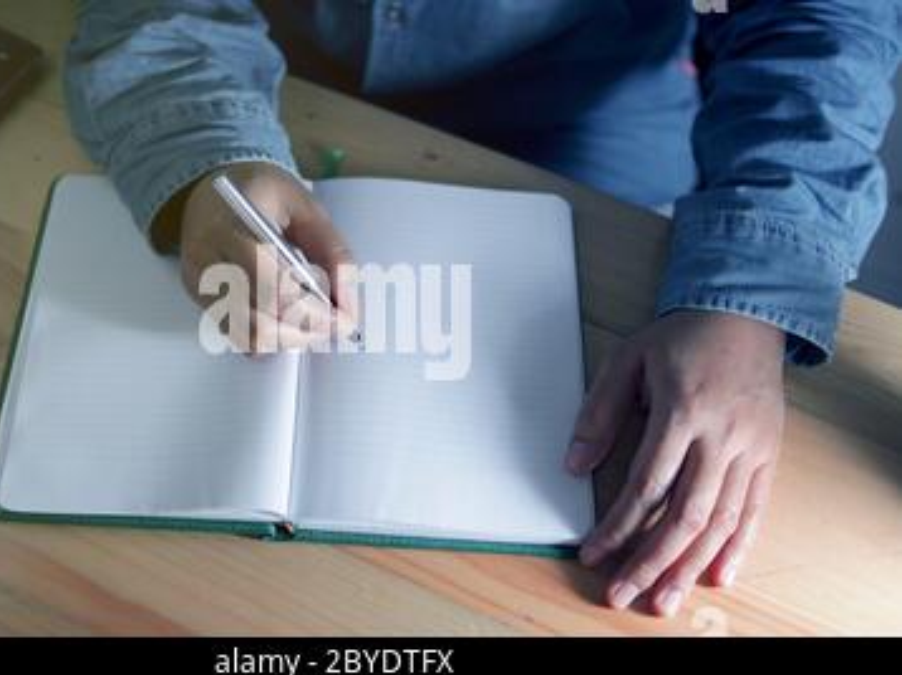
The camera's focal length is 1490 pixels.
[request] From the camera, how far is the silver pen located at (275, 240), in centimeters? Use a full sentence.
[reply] The silver pen located at (275, 240) is at a depth of 76.2 centimeters.
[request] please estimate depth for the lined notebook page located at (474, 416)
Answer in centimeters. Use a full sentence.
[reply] The camera sees the lined notebook page located at (474, 416) at a depth of 74.9 centimeters.
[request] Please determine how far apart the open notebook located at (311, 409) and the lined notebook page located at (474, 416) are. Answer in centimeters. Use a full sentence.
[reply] The distance from the open notebook located at (311, 409) to the lined notebook page located at (474, 416) is 8.3 centimeters.
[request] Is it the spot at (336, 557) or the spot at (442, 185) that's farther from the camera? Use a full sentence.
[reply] Comparing how far the spot at (336, 557) and the spot at (442, 185) are from the camera, the farther is the spot at (442, 185).
